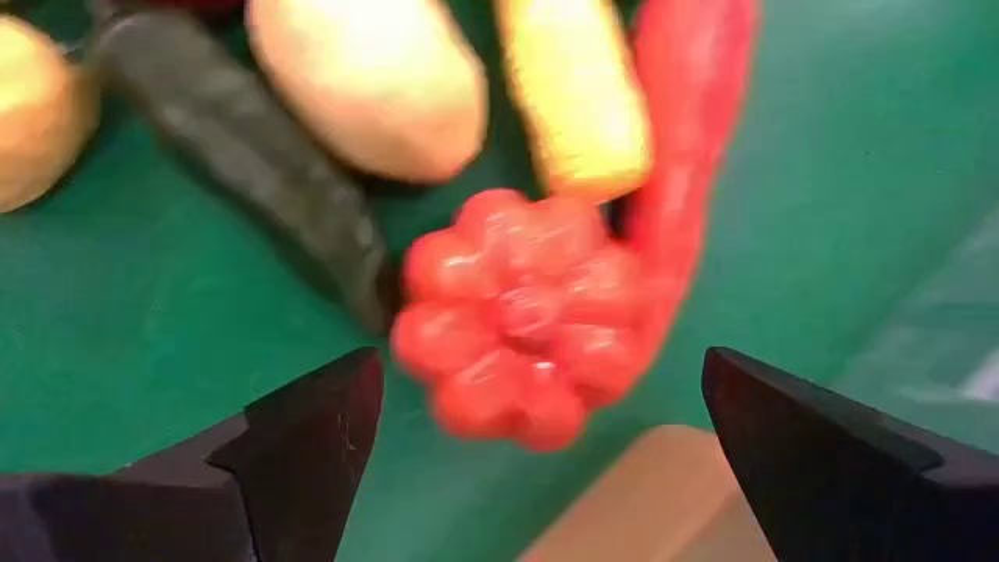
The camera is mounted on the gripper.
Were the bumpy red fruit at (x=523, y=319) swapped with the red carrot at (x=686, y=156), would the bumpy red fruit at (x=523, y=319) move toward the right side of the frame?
yes
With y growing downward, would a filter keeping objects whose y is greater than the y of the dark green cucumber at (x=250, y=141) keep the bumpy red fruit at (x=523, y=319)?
yes
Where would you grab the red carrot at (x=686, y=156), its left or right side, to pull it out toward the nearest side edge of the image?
right
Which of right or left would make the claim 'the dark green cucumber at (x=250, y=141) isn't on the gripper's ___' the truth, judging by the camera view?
right
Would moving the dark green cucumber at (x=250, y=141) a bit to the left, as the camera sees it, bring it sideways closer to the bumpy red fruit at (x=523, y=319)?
no
